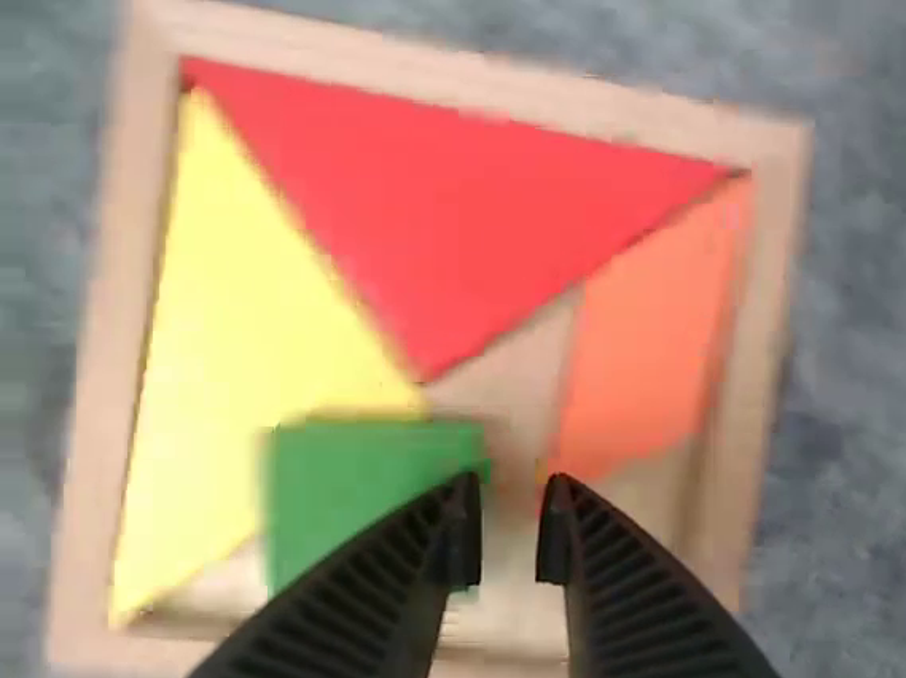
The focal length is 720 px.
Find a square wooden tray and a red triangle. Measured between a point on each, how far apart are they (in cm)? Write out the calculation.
Square wooden tray: at (765, 368), depth ≈ 13.8 cm
Red triangle: at (460, 191), depth ≈ 13.2 cm
Offset in the image plane ≈ 6.6 cm
Depth offset = 13.8 - 13.2 = 0.6 cm
Distance = √(offset in the image plane² + depth offset²) = √(6.6² + 0.6²) = 6.6 cm
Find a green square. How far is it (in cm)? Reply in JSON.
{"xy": [351, 484], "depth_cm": 12.9}
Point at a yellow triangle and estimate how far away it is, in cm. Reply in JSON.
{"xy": [239, 333], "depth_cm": 13.1}
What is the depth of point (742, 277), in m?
0.137
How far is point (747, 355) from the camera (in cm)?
13.7
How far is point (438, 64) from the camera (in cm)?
12.7
